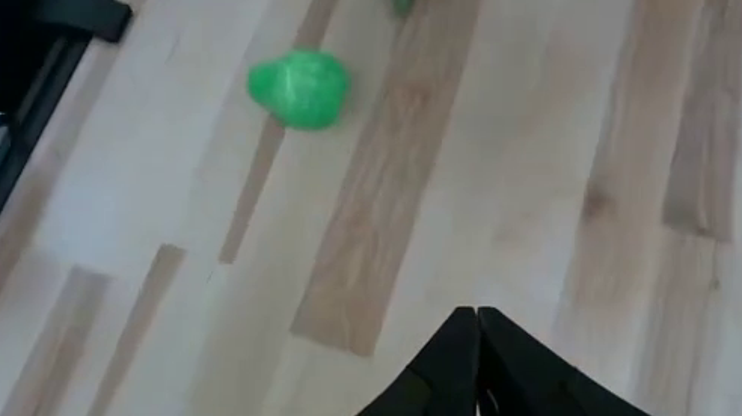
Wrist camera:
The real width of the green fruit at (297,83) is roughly 55 millimetres.
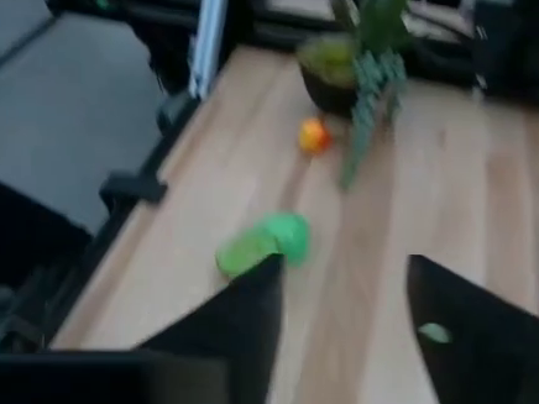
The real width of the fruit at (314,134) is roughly 32 millimetres.
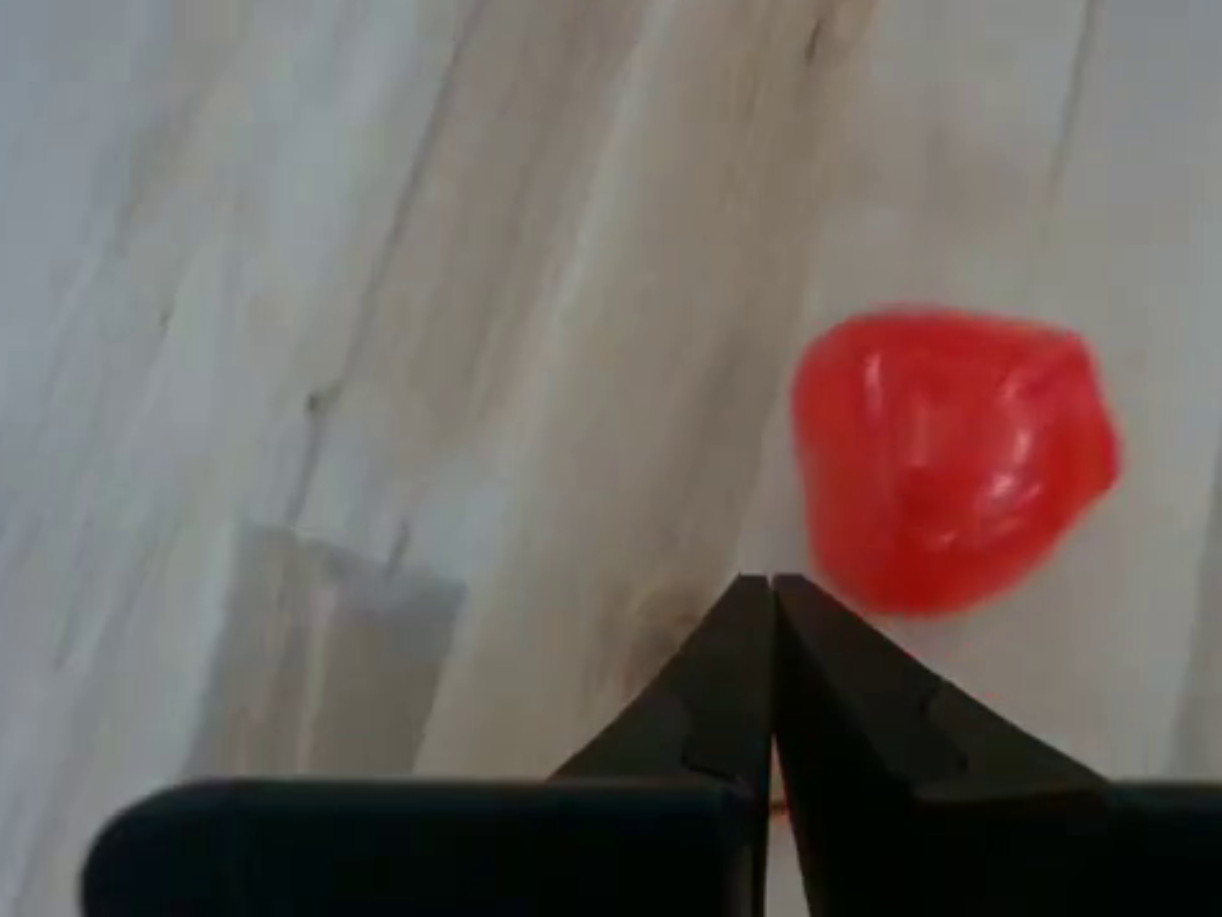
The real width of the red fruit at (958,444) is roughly 52 millimetres.
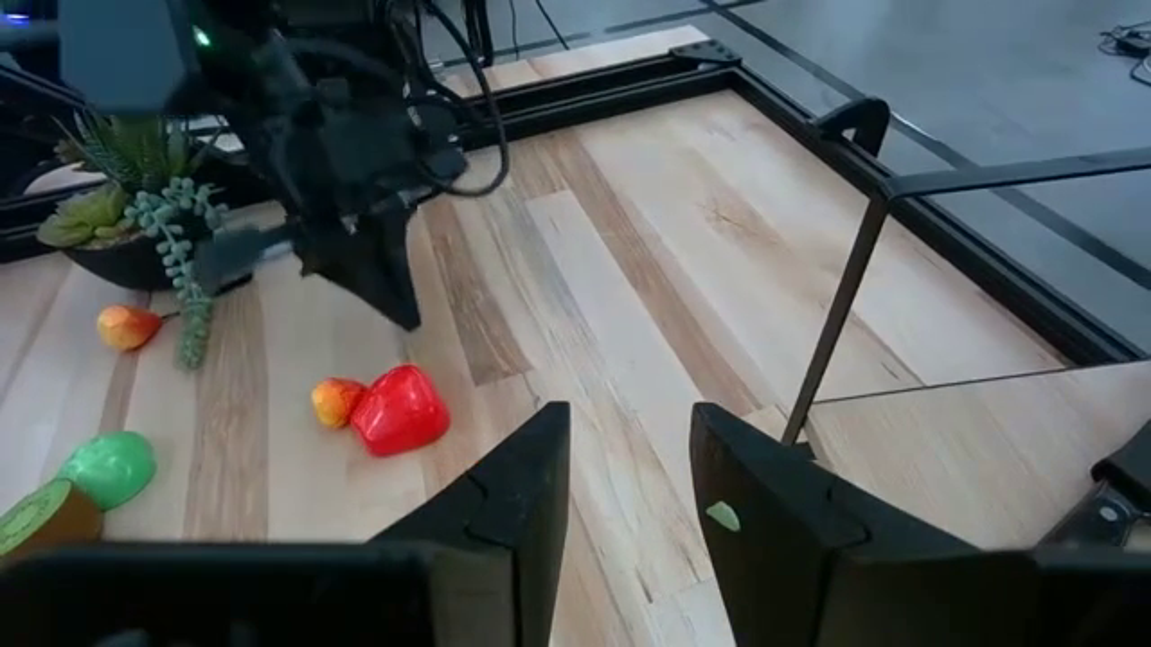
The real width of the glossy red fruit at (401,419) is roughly 50 millimetres.
